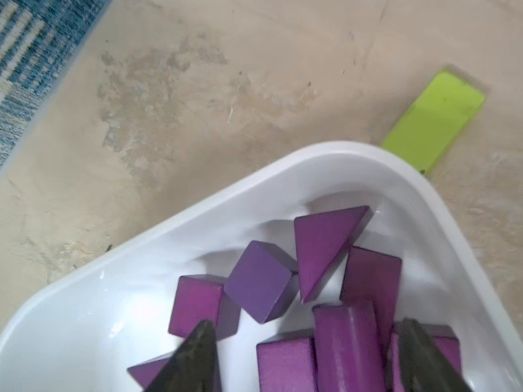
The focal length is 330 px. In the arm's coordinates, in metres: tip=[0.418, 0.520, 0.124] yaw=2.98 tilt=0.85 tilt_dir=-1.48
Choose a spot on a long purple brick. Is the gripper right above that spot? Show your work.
Long purple brick: at (352, 369)
Spot straight below the gripper: (349, 323)
Gap right in the image ≈ 0.001 m
Gap up in the image ≈ -0.019 m
Image right, in the arm's axes = (cos(yaw), sin(yaw)) = (cos(2.98), sin(2.98)) = (-0.987, 0.161)
Image up, in the arm's axes = (-sin(yaw), cos(yaw)) = (-0.161, -0.987)
Move = gap right * image right + gap up * image up = 0.001 * (-0.987, 0.161) + (-0.019) * (-0.161, -0.987) = (0.002, 0.019) m
Target = tip + move = (0.418, 0.520) + (0.002, 0.019) = (0.420, 0.539) m
Distance to move = sqrt(0.002^2 + 0.019^2) = 0.019 m
Lined up (within 0.02 m)? 0.019 < 0.02, so yes
